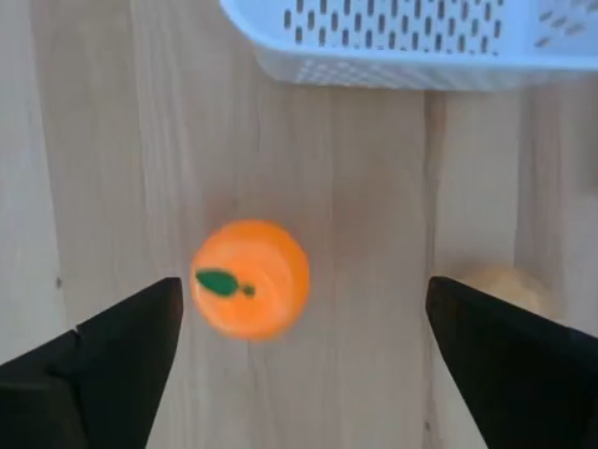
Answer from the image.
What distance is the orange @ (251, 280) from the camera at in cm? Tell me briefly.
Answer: The range from the camera to the orange @ (251, 280) is 16.2cm.
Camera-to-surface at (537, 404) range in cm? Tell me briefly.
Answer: The camera is separated from the surface at (537, 404) by 7.2cm.
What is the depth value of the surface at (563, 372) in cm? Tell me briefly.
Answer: The surface at (563, 372) is at a depth of 6.7cm.
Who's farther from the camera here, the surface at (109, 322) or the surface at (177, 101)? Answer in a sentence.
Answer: Ranking the surface at (109, 322) and the surface at (177, 101) by depth, the farther comes out as the surface at (177, 101).
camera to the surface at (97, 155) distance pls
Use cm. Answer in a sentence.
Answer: In camera coordinates, the surface at (97, 155) has a depth of 19.3cm.
